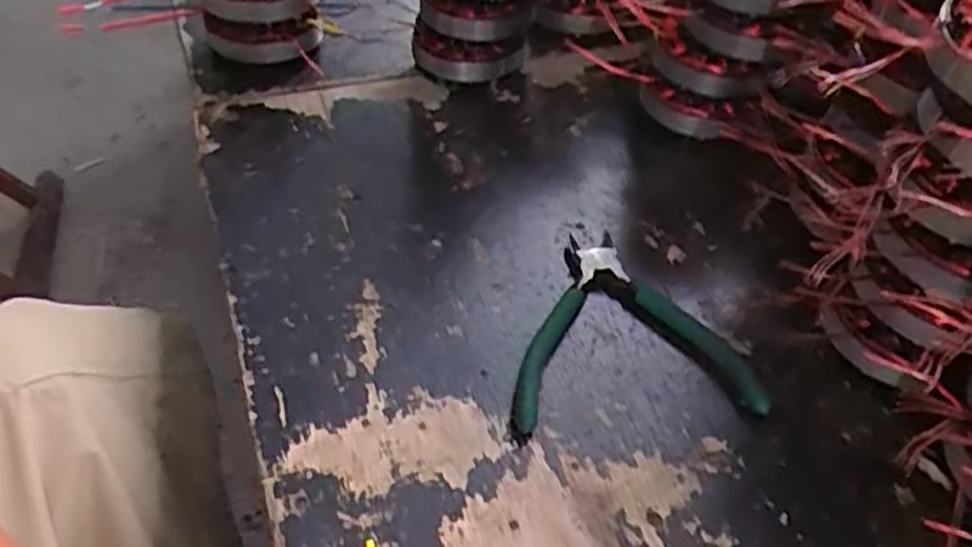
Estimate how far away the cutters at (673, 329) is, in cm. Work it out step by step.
Endpoints: (511, 402), (771, 402)
Actual size ≈ 14.8 cm
Size in the image = 771 - 511 = 260 px
Focal length ≈ 790 px
Distance = focal length × actual size / size in the image = 790 × 14.8 / 260 = 45.0 cm
